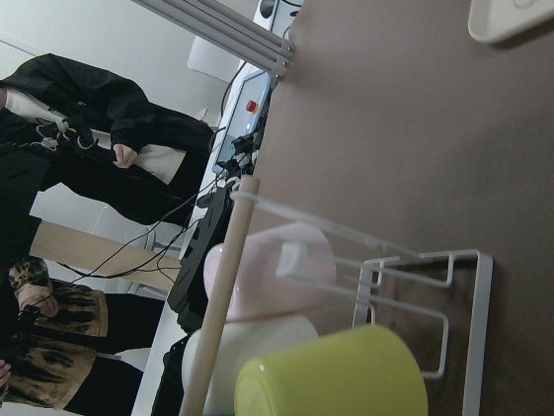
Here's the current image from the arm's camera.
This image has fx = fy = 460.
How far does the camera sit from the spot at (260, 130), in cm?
104.6
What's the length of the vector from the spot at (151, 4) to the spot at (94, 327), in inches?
55.0
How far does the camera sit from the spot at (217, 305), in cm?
28.3
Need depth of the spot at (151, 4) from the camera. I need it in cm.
71.7
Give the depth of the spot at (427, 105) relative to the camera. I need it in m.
0.444
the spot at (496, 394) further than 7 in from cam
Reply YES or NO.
YES
